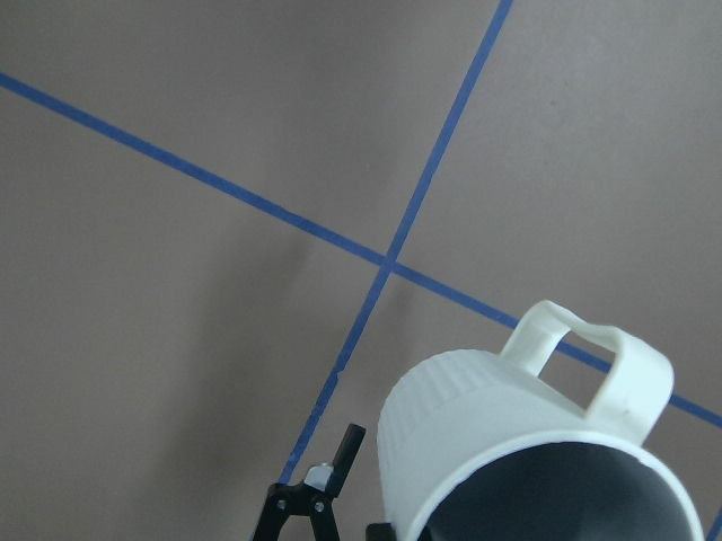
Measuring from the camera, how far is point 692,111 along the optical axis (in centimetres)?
50.7

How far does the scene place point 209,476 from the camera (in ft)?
1.464

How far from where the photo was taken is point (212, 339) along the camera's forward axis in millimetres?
447

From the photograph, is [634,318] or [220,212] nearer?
[220,212]

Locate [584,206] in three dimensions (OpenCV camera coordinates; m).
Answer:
(0.209, -0.063, 0.492)

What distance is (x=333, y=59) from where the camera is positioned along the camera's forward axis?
0.461 meters

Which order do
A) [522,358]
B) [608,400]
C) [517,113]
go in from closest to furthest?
[608,400], [522,358], [517,113]

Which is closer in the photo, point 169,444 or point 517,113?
point 169,444

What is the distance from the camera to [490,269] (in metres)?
0.480

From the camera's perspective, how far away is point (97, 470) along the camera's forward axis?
434mm

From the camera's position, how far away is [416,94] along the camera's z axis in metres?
0.471

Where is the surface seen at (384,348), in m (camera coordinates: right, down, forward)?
(0.020, 0.067, 0.467)

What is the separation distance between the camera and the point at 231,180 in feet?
1.475

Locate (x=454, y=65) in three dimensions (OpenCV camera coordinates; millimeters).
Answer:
(84, -188, 475)

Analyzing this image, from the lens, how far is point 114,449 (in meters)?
0.436

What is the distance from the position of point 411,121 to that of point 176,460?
1.173 ft

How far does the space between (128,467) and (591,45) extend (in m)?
0.561

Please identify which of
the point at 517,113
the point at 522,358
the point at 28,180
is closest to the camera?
the point at 522,358

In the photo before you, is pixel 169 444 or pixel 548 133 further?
pixel 548 133

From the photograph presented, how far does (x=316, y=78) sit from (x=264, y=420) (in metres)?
0.302

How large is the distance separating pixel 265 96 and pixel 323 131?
0.057 meters

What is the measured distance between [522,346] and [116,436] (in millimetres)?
351
